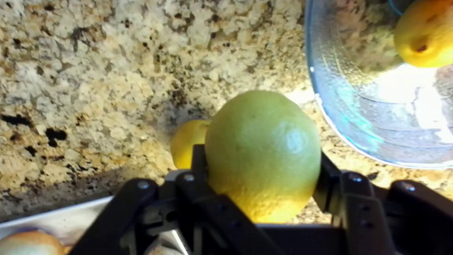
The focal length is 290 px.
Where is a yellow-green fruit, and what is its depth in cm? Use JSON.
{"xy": [261, 139], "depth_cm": 12.3}
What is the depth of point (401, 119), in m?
0.27
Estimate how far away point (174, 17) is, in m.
0.26
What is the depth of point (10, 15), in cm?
24.9
